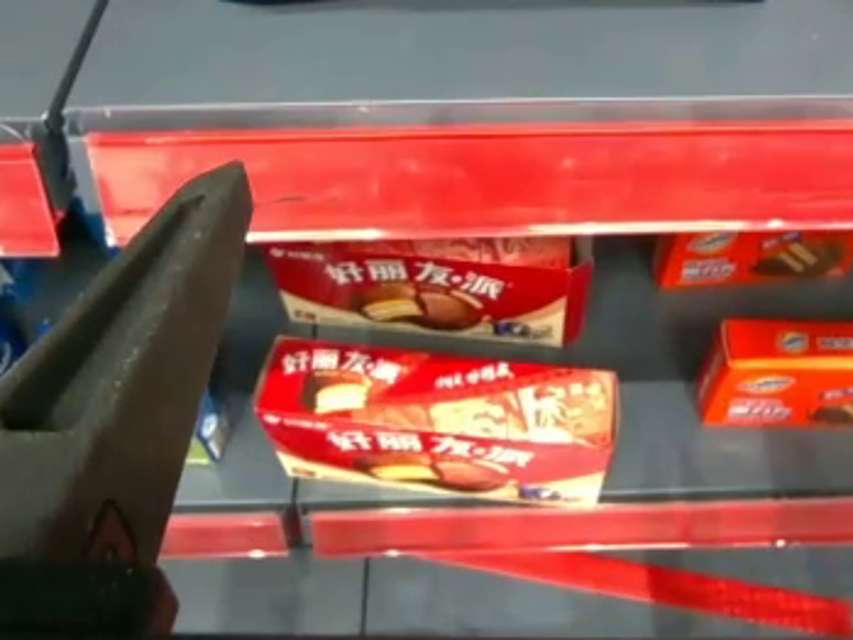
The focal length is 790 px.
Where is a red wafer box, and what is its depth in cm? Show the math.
Pixel: (387, 416)
Edge pixels: (254, 403), (614, 442)
Size in the image = sqrt((614 - 254)^2 + (442 - 403)^2) = 362 px
True size: about 24.6 cm
Depth = focal length * true size / size in the image = 790 * 24.6 / 362 = 53.7 cm
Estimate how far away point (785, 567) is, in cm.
89.2
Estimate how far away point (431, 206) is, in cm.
28.5
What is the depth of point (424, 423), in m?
0.53
